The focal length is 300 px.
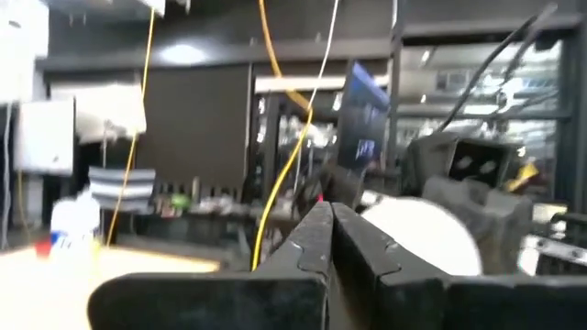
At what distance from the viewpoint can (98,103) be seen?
3146 mm

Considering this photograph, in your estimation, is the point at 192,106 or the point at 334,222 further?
the point at 192,106

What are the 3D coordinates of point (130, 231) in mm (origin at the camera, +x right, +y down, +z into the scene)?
(-1812, 698, 3222)

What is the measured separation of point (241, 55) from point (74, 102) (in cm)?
166.2

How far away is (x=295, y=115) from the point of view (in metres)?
1.049

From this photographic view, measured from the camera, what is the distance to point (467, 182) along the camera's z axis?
0.842 feet

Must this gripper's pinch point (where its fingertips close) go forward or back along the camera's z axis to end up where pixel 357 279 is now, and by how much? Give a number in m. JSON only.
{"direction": "back", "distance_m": 0.039}

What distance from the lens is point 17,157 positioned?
9.379 ft

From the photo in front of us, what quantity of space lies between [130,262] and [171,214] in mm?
921

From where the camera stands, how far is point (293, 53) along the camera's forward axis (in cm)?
286.0

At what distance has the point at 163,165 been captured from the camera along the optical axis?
308.2cm

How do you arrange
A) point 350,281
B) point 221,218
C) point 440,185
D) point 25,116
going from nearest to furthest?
point 350,281 → point 440,185 → point 221,218 → point 25,116

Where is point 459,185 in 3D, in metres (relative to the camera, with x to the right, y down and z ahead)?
(0.143, 0.016, 0.257)

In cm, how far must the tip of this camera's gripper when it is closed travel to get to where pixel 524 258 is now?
21.3

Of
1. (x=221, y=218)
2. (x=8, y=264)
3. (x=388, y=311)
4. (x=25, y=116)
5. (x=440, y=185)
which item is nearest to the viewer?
(x=388, y=311)

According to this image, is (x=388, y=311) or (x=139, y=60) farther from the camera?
(x=139, y=60)

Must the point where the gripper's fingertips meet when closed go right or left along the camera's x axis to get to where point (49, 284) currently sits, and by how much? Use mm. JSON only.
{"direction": "left", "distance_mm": 651}

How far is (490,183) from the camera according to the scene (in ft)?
0.830

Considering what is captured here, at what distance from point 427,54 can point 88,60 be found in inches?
138.75

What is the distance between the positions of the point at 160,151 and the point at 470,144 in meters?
3.237

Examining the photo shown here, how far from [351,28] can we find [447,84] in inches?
42.26

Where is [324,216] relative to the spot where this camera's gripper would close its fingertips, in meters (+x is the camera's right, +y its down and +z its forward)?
(-0.001, -0.004, -0.018)

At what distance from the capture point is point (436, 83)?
2.876m

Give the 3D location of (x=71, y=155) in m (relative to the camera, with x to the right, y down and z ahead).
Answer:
(-2.152, -0.119, 2.804)

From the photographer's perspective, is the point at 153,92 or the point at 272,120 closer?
the point at 272,120

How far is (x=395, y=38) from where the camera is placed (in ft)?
8.732

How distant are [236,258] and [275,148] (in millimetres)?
1786
